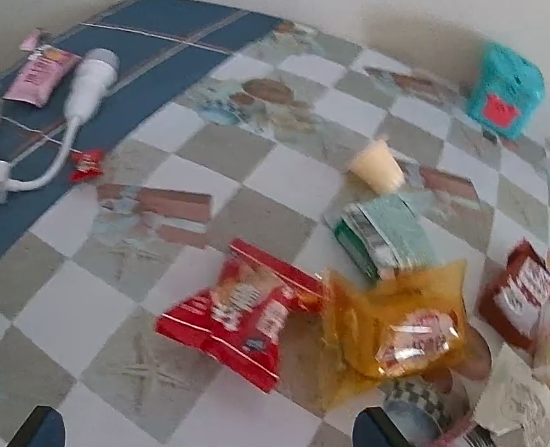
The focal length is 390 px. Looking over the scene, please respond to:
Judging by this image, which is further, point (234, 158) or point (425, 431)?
point (234, 158)

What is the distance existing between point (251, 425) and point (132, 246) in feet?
0.47

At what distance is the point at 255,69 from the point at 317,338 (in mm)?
309

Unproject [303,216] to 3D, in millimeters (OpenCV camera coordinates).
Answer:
(21, -6, 291)

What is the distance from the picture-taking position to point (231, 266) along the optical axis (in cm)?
22.8

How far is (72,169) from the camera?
0.30 meters

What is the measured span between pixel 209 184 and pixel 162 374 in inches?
5.94

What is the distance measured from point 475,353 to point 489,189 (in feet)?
0.58

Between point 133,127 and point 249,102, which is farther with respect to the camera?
point 249,102

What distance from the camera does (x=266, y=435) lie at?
0.19 m

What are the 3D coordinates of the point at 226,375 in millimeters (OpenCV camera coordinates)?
(-27, 86, 211)

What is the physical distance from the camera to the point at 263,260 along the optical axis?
0.24 meters

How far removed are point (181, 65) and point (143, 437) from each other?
1.250ft

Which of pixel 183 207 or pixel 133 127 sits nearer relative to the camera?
pixel 183 207

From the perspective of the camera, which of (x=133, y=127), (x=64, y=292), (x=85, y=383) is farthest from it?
(x=133, y=127)

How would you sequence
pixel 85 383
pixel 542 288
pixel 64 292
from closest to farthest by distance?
pixel 85 383, pixel 64 292, pixel 542 288

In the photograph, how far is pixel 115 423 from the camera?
0.602 ft

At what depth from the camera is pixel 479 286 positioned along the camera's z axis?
273mm

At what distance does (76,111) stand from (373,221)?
10.91 inches

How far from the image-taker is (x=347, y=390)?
0.20 metres

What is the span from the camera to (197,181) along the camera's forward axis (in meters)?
0.30

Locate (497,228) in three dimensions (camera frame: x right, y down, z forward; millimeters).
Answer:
(201, -6, 314)

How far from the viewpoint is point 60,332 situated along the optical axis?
212 millimetres
